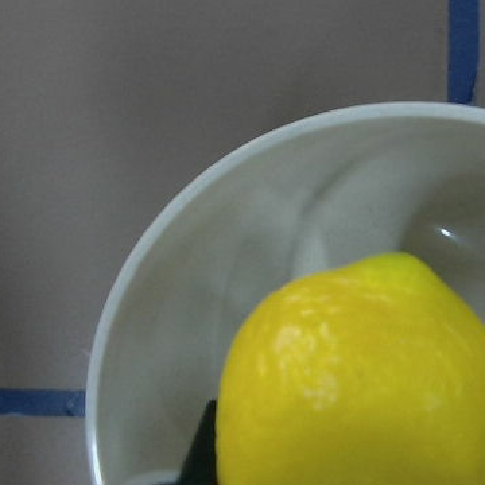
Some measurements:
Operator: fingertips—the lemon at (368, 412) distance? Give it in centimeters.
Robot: 3.1 cm
